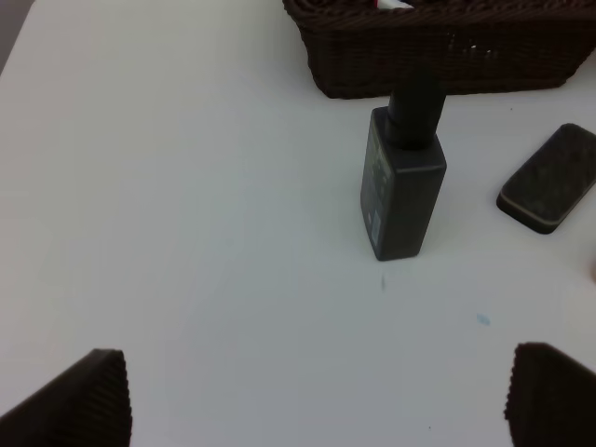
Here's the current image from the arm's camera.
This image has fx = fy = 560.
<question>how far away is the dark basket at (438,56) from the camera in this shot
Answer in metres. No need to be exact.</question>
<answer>0.47 m</answer>
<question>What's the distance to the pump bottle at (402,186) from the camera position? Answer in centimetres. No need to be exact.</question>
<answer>34 cm</answer>
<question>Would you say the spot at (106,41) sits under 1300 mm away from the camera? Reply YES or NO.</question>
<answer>YES</answer>
